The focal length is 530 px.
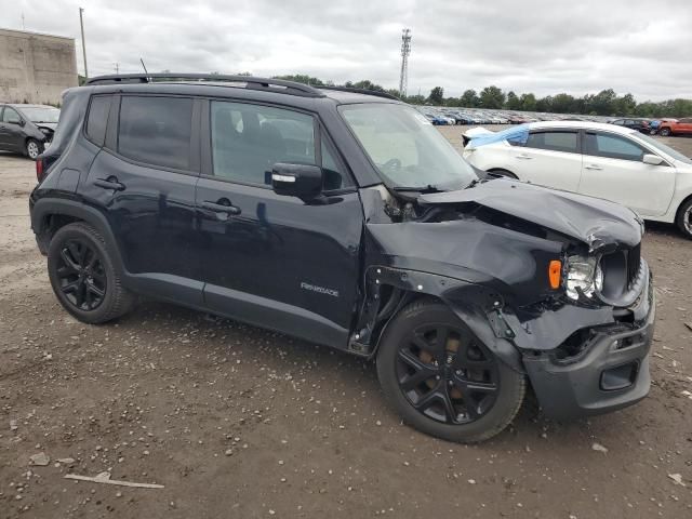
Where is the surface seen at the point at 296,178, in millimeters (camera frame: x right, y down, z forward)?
(-272, -446, 2949)

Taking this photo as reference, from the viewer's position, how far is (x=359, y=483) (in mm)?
2654

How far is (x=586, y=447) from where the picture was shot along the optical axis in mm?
3002

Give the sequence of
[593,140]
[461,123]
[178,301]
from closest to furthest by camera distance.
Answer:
[178,301] < [593,140] < [461,123]

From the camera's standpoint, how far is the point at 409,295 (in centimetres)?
298

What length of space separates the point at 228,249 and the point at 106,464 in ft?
4.60

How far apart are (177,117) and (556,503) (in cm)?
327

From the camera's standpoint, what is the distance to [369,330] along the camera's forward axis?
309cm

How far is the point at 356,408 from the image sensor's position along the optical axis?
10.8 ft

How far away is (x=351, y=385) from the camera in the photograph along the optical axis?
11.6ft

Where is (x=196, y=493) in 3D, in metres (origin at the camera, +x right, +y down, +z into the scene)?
(-0.72, 1.12, 2.55)

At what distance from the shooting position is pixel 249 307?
3457 mm

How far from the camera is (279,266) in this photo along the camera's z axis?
3277mm

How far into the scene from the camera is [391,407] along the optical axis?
320 centimetres

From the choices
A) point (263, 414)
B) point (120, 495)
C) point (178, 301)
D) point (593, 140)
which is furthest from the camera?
point (593, 140)

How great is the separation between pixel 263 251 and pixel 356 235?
0.66 metres

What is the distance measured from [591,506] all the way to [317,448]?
1.39 metres

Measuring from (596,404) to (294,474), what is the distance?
5.12 ft

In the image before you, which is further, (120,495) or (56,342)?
(56,342)

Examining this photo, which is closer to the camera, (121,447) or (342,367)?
(121,447)

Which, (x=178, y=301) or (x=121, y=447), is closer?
(x=121, y=447)

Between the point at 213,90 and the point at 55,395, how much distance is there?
7.22 ft

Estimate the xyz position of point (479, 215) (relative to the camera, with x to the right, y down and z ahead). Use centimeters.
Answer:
(70, -23, 280)
